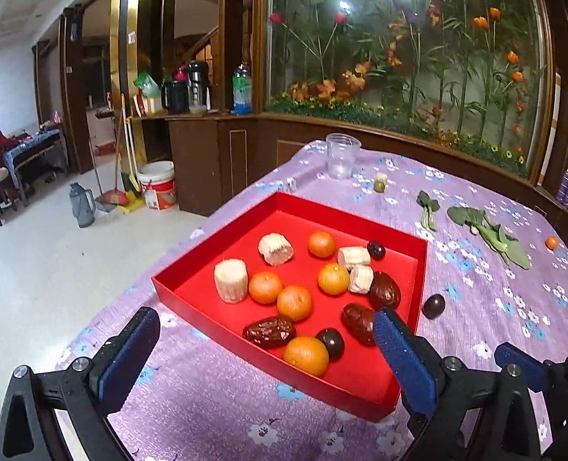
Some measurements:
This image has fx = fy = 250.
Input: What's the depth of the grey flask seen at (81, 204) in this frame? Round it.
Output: 1.49 m
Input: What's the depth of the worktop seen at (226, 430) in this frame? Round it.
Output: 0.13 m
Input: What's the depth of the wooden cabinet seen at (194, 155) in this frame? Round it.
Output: 1.53 m
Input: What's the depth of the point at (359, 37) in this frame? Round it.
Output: 1.03 m
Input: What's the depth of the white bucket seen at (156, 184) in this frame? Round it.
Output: 1.67 m
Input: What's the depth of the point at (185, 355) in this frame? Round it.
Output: 0.18 m
